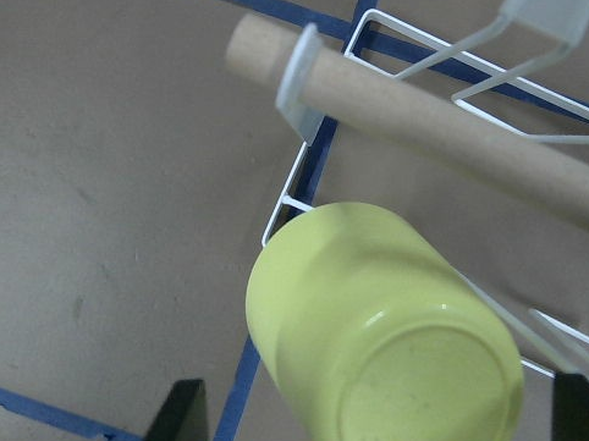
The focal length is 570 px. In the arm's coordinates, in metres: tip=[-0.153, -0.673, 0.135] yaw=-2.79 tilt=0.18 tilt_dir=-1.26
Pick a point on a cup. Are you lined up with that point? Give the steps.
Cup: at (397, 370)
Where the gripper would land: (375, 389)
Error right in the image ≈ 0.003 m
Error up in the image ≈ 0.012 m
Image right, in the arm's axes = (cos(yaw), sin(yaw)) = (cos(-2.79), sin(-2.79)) = (-0.939, -0.344)
Image up, in the arm's axes = (-sin(yaw), cos(yaw)) = (0.344, -0.939)
Move = error right · image right + error up · image up = 0.003 · (-0.939, -0.344) + 0.012 · (0.344, -0.939) = (0.001, -0.012) m
Target = tip + move = (-0.153, -0.673) + (0.001, -0.012) = (-0.152, -0.685) m
Length of the move = √(0.001² + (-0.012)²) = 0.012 m
Lined up (within 0.02 m)? 0.012 < 0.02, so yes
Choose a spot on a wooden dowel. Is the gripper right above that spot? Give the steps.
Wooden dowel: at (389, 110)
Where the gripper would land: (375, 389)
Error right in the image ≈ 0.001 m
Error up in the image ≈ 0.071 m
Image right, in the arm's axes = (cos(yaw), sin(yaw)) = (cos(-2.79), sin(-2.79)) = (-0.939, -0.344)
Image up, in the arm's axes = (-sin(yaw), cos(yaw)) = (0.344, -0.939)
Move = error right · image right + error up · image up = 0.001 · (-0.939, -0.344) + 0.071 · (0.344, -0.939) = (0.023, -0.067) m
Target = tip + move = (-0.153, -0.673) + (0.023, -0.067) = (-0.130, -0.740) m
Length of the move = √(0.023² + (-0.067)²) = 0.071 m
Lined up (within 0.02 m)? 0.071 ≥ 0.02, so no
